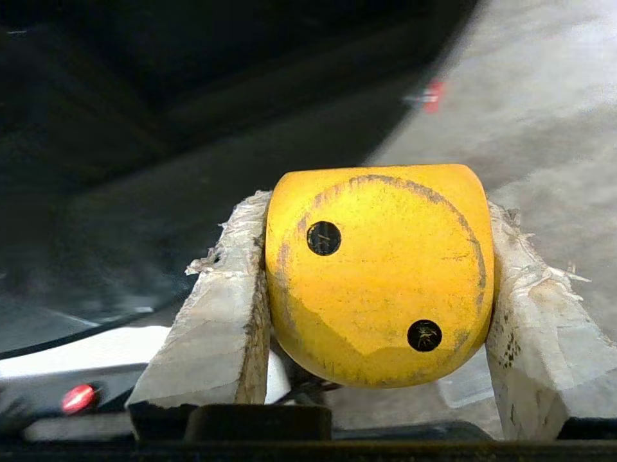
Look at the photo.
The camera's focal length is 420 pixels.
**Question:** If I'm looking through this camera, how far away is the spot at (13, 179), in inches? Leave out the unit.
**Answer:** 12.9

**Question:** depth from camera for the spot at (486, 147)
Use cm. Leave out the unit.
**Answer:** 68.5

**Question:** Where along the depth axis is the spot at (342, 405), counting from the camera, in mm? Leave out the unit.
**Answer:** 653

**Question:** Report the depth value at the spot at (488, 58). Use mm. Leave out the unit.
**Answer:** 713

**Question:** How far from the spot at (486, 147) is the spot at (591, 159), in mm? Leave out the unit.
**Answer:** 171

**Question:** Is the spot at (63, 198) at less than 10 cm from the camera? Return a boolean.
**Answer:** false

